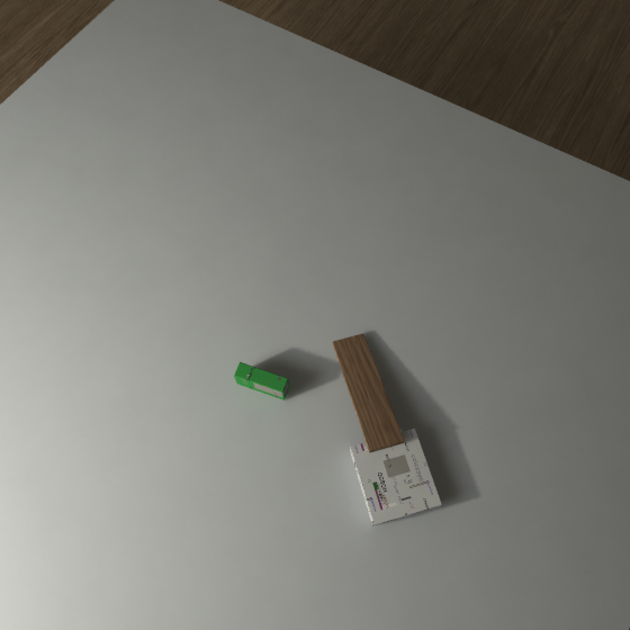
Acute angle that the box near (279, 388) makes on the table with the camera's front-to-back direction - 70 deg
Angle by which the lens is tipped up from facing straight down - 24 deg
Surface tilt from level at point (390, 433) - 9 deg
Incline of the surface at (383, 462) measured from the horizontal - 0 deg
